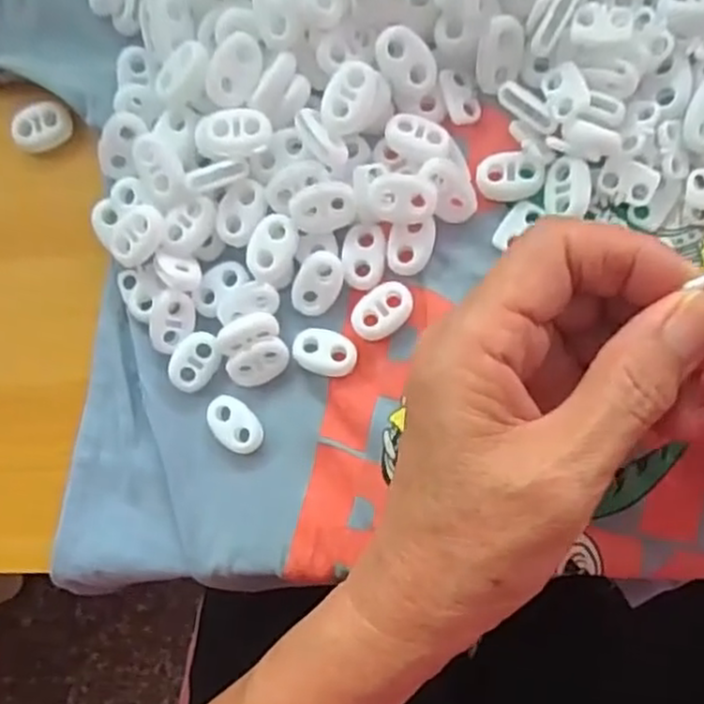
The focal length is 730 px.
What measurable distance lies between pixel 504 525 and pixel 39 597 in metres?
0.805

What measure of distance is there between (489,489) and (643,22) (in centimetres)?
16.4

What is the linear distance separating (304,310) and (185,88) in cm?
8.3

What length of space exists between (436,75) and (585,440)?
14.1 cm

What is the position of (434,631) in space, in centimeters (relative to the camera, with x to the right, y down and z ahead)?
(2.4, 8.0, 19.6)

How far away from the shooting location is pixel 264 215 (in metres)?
0.267

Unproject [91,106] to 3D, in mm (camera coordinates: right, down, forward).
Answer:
(-92, -82, 283)

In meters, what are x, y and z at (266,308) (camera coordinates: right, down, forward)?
(-0.030, -0.012, 0.266)

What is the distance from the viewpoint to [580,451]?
18.4cm

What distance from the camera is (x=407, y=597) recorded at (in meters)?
0.197

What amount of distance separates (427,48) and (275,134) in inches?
2.28

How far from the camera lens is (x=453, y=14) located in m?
0.263

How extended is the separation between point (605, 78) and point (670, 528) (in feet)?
0.484

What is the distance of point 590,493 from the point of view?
0.182 m

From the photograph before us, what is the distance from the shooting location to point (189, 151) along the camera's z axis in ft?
0.890

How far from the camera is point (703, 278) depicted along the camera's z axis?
0.197 m

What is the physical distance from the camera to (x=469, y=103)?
0.271m

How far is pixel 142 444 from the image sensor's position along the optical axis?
0.270 m
